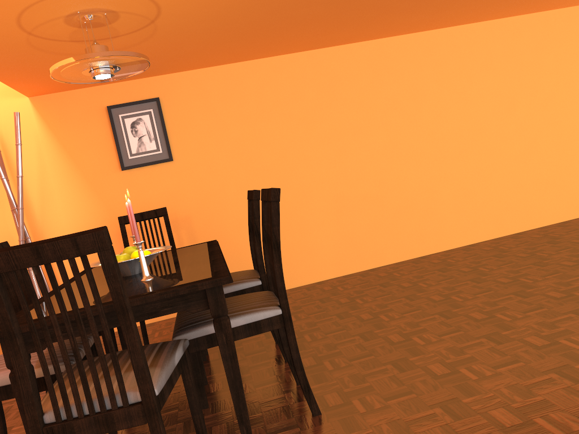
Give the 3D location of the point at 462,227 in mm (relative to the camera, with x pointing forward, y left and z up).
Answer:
(4009, -1385, -84)

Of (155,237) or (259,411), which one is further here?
(155,237)

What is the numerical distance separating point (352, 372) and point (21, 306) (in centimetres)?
132

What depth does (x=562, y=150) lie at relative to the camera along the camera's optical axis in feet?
13.6

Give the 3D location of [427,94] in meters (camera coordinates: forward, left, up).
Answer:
(3.91, -1.07, 0.95)

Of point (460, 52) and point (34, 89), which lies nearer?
point (34, 89)

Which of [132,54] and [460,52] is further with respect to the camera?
[460,52]

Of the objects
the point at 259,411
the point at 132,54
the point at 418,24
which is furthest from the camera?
the point at 418,24

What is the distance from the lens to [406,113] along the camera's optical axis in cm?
389

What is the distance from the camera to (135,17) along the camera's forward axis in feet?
7.84

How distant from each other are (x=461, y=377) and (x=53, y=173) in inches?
115

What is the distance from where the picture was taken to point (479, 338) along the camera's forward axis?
6.91 ft

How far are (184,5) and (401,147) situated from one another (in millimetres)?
2095

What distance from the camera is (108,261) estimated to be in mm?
1108

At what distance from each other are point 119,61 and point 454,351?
1876 millimetres

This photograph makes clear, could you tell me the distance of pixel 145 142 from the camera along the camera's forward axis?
11.6 feet

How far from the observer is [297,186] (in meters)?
3.76

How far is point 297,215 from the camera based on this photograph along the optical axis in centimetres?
377

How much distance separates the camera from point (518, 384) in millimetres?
1657

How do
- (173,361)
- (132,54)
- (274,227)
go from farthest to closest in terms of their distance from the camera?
(132,54)
(274,227)
(173,361)

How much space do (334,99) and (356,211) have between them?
2.84 ft

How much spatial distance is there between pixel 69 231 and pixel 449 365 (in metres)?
2.70

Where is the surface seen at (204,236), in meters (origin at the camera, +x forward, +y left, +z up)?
(3.65, 0.62, -0.14)
